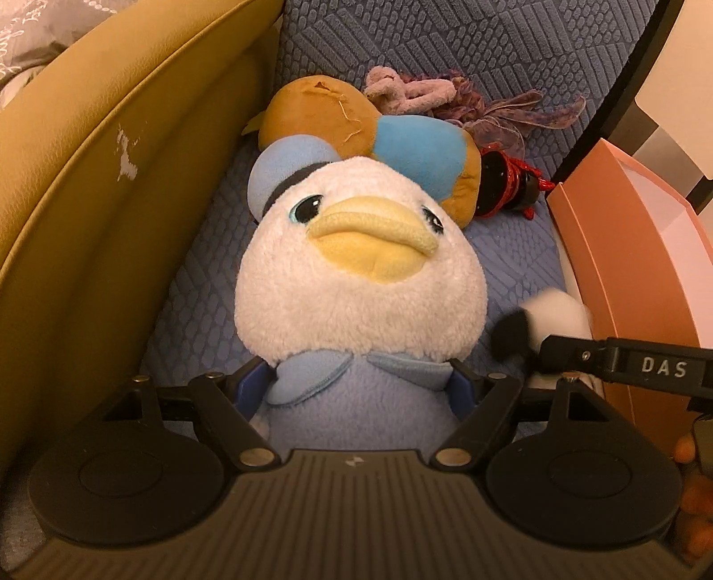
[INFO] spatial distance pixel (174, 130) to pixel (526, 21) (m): 0.32
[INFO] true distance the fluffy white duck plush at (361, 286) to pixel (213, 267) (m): 0.18
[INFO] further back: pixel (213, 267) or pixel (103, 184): pixel (213, 267)
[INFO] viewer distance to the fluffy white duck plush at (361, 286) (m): 0.12
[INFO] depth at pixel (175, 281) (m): 0.24
